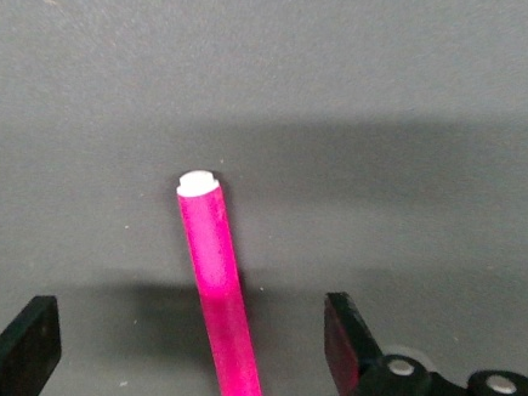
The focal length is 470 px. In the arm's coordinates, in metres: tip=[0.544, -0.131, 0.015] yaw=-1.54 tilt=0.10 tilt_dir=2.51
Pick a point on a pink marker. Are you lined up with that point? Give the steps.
Pink marker: at (220, 303)
Going straight down, the gripper lands at: (200, 299)
Gap right in the image: about 0.008 m
Gap up in the image: about 0.006 m
Image right, in the arm's axes = (cos(yaw), sin(yaw)) = (cos(-1.54), sin(-1.54)) = (0.031, -1.000)
Image up, in the arm's axes = (-sin(yaw), cos(yaw)) = (1.000, 0.031)
Move = gap right * image right + gap up * image up = 0.008 * (0.031, -1.000) + 0.006 * (1.000, 0.031) = (0.006, -0.008) m
Goal = tip + move = (0.544, -0.131) + (0.006, -0.008) = (0.550, -0.139) m
Distance to move = sqrt(0.006^2 + (-0.008)^2) = 0.010 m
Lined up (within 0.02 m)? 0.010 < 0.02, so yes
